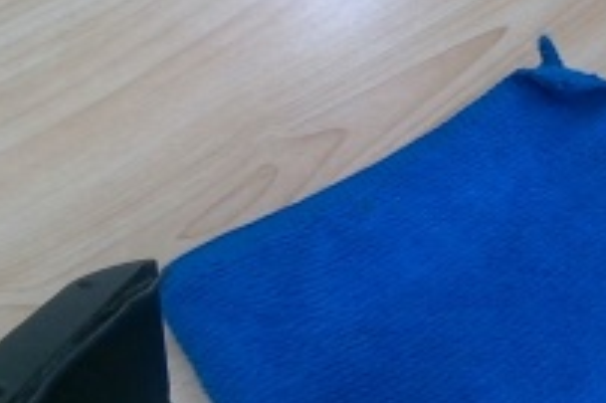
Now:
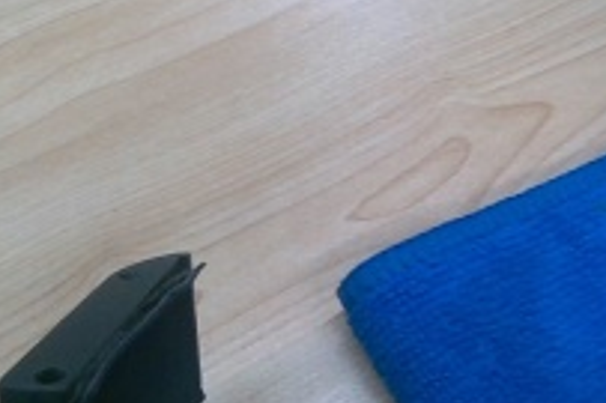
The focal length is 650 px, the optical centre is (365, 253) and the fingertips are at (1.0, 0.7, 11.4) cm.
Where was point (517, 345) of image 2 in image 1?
[280, 317]
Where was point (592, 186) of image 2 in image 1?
[358, 190]
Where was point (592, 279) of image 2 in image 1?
[354, 263]
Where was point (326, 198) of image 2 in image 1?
[162, 224]
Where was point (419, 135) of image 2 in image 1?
[237, 166]
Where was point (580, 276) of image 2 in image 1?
[344, 261]
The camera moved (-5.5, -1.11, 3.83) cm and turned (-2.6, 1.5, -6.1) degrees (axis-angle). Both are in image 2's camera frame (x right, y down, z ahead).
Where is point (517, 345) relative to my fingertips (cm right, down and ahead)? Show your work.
Match in image 1: (280, 317)
Lens distortion: small
Corrected for the turn = (280, 317) rotated by (2.6, -1.5, 6.1) degrees = (258, 277)
Disparity in x = 258 - 517 = -259 px
Pixels from centre = 258 - 365 = -107 px
Depth = (focal length · move right - pixels from centre · move ahead) / disparity = (650 · (-5.5) - (-107) · 3.83) / (-259) = (-3575 - (-409.81)) / (-259) = -3165.19 / (-259) = 12.2 cm
Right of the camera = (x - centre x) · depth / focal length = (517 - 365) · 12.2 / 650 = 2.9 cm
Down from the camera = (y - centre y) · depth / focal length = (345 - 253) · 12.2 / 650 = 1.7 cm
Offset = (right, down, depth) - fingertips = (2.9, 1.7, 12.2) - (1.0, 0.7, 11.4) = (1.9, 1.0, 0.8) cm
Is that point where the fingertips would close? maybe
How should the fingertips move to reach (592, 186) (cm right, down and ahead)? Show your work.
Match in image 1: (358, 190)
Lens distortion: small
Corrected for the turn = (358, 190) rotated by (2.6, -1.5, 6.1) degrees = (349, 159)
Disparity in x = 349 - 592 = -243 px
Pixels from centre = 349 - 365 = -16 px
Depth = (focal length · move right - pixels from centre · move ahead) / disparity = (650 · (-5.5) - (-16) · 3.83) / (-243) = (-3575 - (-61.28)) / (-243) = -3513.72 / (-243) = 14.5 cm
Right of the camera = (x - centre x) · depth / focal length = (592 - 365) · 14.5 / 650 = 5.1 cm
Down from the camera = (y - centre y) · depth / focal length = (186 - 253) · 14.5 / 650 = -1.5 cm
Offset = (right, down, depth) - fingertips = (5.1, -1.5, 14.5) - (1.0, 0.7, 11.4) = (4.1, -2.2, 3.1) cm
Is that point where the fingertips would close? no
